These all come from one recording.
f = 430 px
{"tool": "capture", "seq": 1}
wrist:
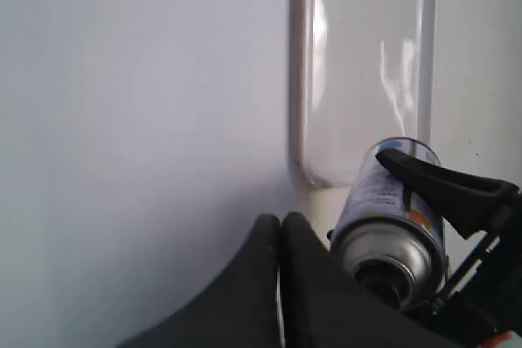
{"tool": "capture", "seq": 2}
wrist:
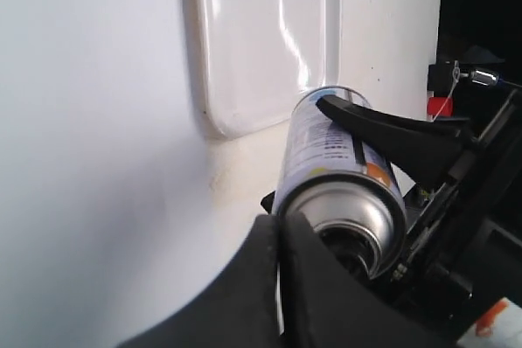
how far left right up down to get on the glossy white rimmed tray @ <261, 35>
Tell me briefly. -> About 1.5 cm left and 3.5 cm up.
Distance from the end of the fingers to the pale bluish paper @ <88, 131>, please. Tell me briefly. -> 15.7 cm away.
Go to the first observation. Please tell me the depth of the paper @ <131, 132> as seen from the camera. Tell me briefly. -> It's 26.1 cm away.
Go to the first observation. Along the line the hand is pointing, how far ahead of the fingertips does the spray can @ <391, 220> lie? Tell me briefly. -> About 8.5 cm, forward only.
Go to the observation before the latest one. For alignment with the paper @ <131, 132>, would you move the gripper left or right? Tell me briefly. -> From what I can see, left.
